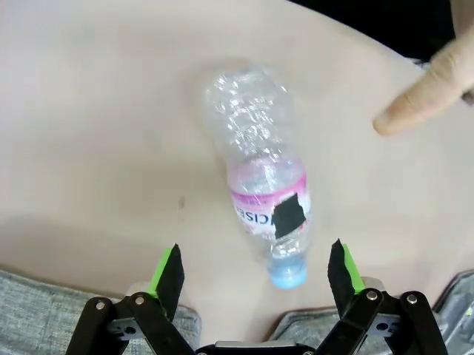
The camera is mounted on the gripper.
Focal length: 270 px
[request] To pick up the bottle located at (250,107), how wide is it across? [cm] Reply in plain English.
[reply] I'd say 5.0 cm.
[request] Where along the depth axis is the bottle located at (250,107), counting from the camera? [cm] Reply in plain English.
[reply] It's 14.6 cm away.
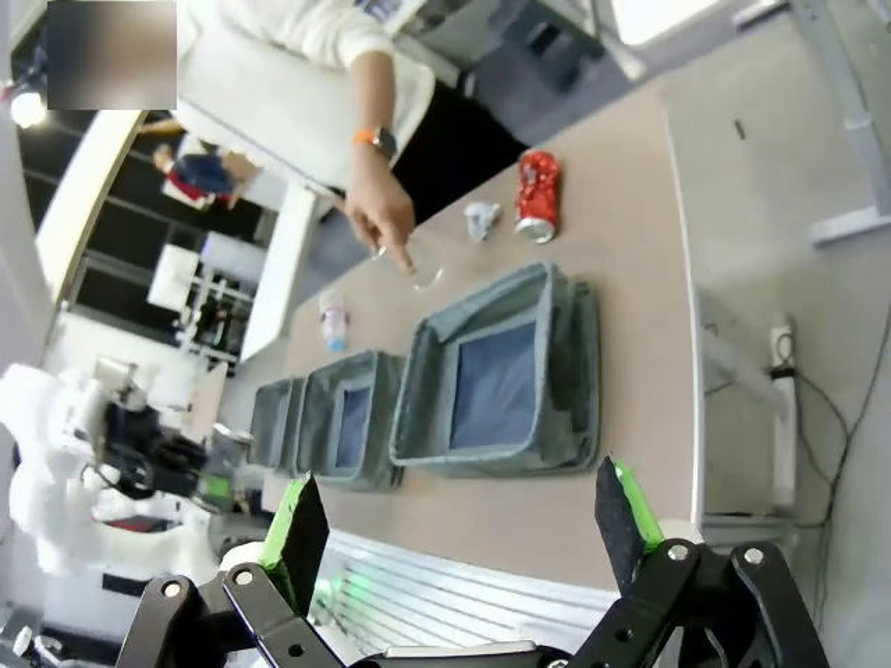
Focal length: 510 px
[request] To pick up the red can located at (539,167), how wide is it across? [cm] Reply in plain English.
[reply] I'd say 5.5 cm.
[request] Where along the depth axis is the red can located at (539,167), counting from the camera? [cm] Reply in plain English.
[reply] It's 66.7 cm away.
